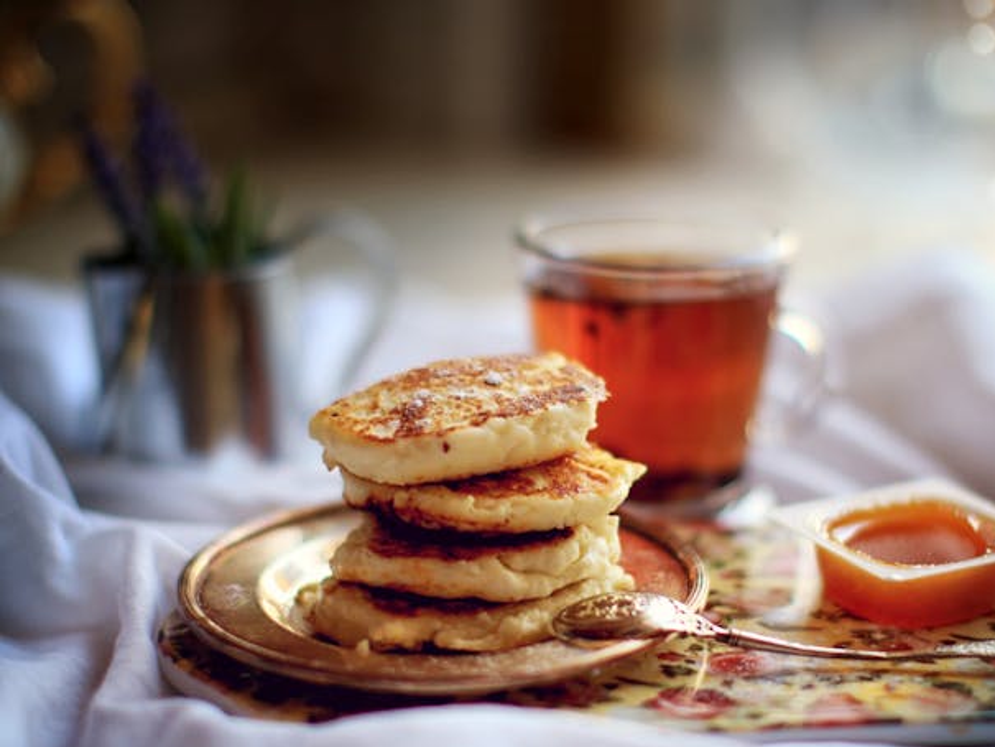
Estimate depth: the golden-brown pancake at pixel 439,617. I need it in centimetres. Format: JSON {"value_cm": 48.7}
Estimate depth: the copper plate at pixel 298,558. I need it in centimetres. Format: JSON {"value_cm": 54.6}
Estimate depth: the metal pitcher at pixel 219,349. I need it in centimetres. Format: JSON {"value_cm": 65.0}
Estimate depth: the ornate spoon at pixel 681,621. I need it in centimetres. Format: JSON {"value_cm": 49.5}
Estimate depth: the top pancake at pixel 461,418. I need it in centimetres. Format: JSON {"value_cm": 49.3}
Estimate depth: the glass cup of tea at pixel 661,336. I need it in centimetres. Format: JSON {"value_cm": 60.6}
